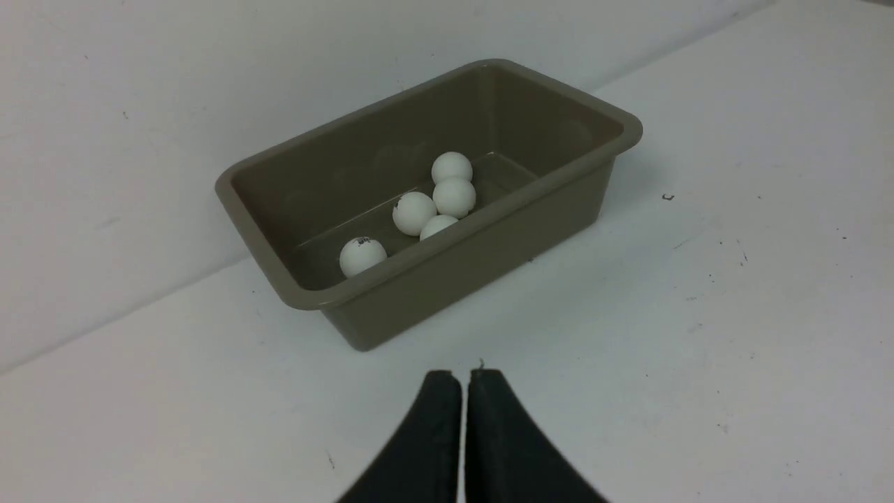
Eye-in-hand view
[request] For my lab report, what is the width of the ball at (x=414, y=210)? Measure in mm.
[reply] 32
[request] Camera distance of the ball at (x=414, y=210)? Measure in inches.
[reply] 21.8
